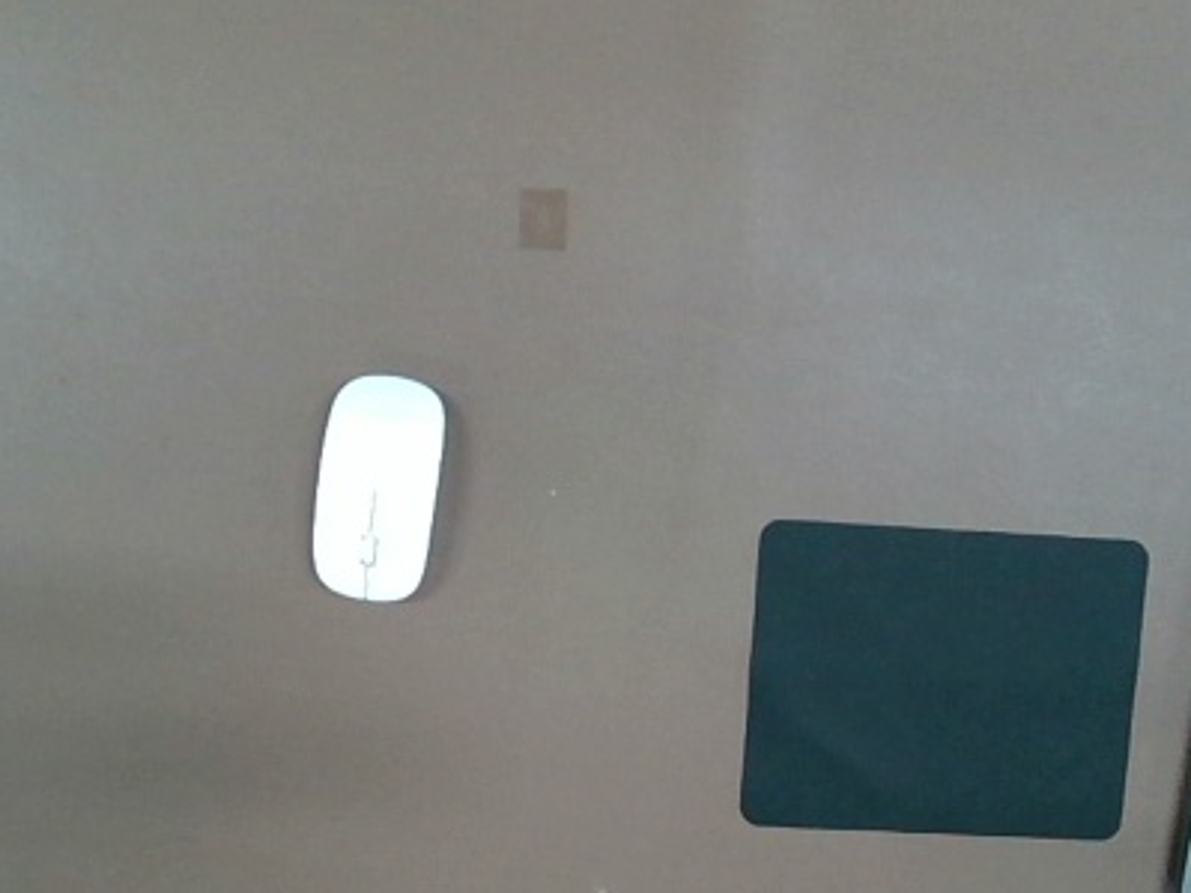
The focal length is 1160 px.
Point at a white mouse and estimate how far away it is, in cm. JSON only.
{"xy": [377, 482], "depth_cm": 57.8}
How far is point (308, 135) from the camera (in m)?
0.568
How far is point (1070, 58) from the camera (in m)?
0.578
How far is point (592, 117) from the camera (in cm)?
57.2
